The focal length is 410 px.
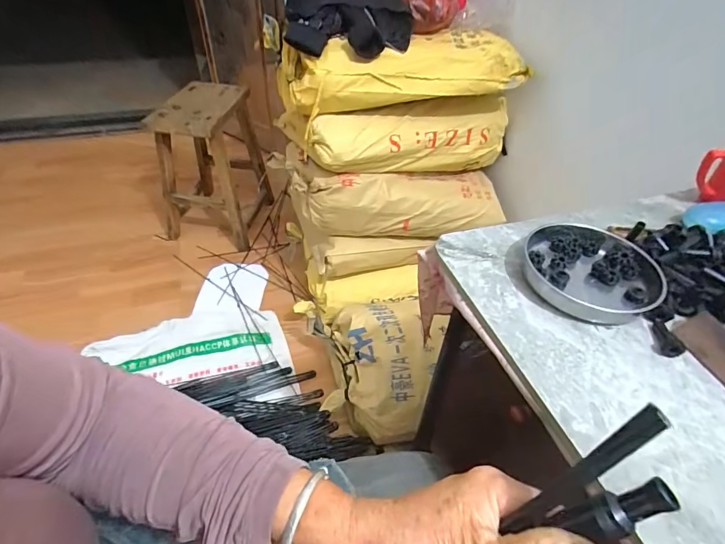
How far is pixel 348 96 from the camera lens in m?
1.01

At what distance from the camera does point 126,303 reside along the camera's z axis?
4.917ft

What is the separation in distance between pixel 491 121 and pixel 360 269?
1.949 feet

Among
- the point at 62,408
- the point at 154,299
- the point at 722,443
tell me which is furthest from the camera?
the point at 154,299

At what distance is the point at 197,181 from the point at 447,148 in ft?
4.33

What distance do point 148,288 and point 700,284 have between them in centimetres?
160.2

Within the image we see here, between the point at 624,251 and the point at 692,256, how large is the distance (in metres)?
0.08

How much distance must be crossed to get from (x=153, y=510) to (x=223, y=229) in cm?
162.0

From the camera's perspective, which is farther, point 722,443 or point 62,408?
point 722,443

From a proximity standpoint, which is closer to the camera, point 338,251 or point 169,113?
point 338,251

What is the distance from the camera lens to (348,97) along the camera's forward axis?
1015 mm

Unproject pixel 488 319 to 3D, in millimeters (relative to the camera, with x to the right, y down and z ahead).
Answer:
(127, 48, 414)

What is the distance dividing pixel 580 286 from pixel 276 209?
73.27 inches

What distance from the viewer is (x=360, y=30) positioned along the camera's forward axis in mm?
994

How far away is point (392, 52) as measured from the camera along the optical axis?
3.366 ft

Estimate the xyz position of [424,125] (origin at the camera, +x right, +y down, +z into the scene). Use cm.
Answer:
(17.2, -40.8, 114.1)

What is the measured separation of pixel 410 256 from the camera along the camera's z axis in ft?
4.26

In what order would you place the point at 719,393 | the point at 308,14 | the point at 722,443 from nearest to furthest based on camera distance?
the point at 722,443 < the point at 719,393 < the point at 308,14

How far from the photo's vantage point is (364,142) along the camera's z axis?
107.4 centimetres

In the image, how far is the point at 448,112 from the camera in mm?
1169

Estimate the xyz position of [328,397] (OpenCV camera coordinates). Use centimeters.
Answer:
(-9.0, 33.2, 107.9)

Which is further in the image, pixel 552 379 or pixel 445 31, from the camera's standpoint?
pixel 445 31

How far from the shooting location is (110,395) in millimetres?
269
